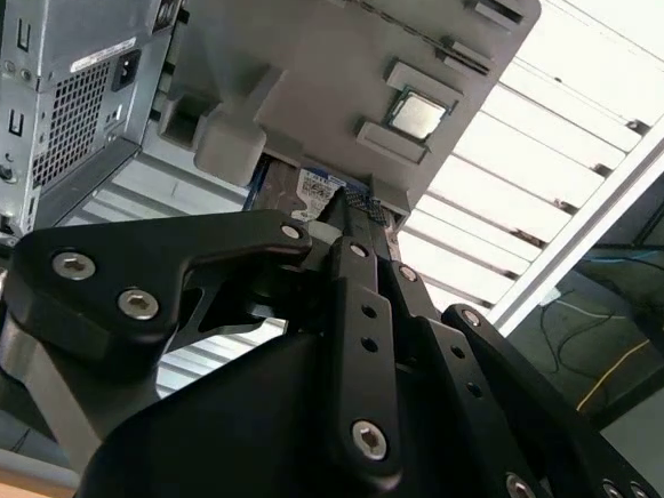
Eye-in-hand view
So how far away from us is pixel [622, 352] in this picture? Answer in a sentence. The depth of pixel [622, 352] is 1.600 m.
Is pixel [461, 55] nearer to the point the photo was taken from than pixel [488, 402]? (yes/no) no
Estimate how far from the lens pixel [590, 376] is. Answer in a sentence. The camera sees pixel [590, 376] at a depth of 1.669 m.
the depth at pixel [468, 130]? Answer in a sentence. In this image, the depth of pixel [468, 130] is roughly 0.358 m.
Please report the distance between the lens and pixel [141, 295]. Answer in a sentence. From the viewpoint of this photo, pixel [141, 295] is 0.074 m away.
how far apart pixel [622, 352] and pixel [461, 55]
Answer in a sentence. Going straight from pixel [622, 352] to pixel [461, 55] covers 1.674 m.
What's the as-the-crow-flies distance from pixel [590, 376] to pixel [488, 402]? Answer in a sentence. Pixel [590, 376] and pixel [488, 402] are 1.884 m apart.
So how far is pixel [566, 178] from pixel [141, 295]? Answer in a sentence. A string stretched from pixel [566, 178] to pixel [141, 295] would measure 0.385 m.
